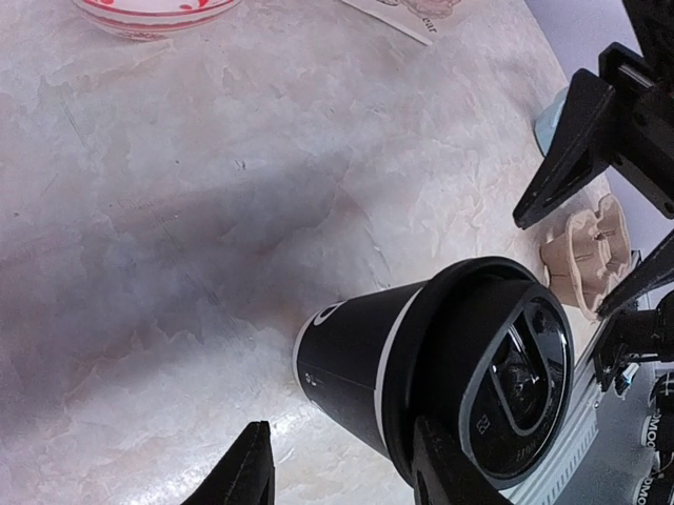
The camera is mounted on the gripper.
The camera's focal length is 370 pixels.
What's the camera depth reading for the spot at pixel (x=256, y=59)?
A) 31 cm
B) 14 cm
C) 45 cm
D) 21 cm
D
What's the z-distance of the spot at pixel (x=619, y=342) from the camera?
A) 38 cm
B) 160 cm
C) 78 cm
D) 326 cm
A
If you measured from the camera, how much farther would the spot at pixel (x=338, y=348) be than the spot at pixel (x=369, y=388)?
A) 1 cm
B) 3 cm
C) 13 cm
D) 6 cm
B
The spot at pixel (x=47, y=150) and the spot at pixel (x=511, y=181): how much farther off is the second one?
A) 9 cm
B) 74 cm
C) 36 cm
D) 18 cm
D
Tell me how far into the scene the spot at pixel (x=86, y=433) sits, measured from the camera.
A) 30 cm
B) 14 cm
B
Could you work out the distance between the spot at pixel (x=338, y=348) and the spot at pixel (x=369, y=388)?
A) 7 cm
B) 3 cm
B
